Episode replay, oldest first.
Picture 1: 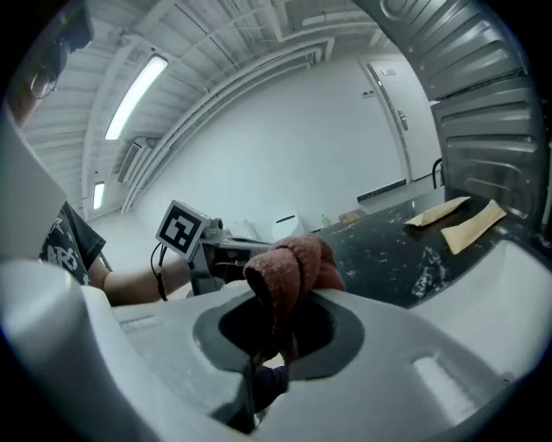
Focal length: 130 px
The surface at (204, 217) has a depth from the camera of 16 centimetres.
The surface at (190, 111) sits 141 centimetres from the camera.
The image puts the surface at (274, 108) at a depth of 162 centimetres.
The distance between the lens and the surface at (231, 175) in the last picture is 208 centimetres.
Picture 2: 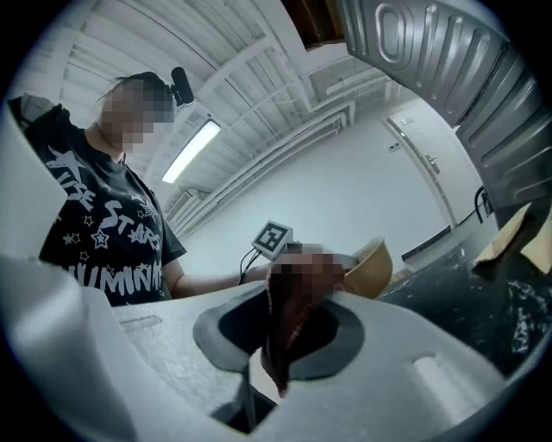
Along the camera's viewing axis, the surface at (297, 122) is 196 centimetres out.
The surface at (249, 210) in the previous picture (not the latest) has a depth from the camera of 223 centimetres.
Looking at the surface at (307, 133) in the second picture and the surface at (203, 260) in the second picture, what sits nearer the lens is the surface at (307, 133) in the second picture.
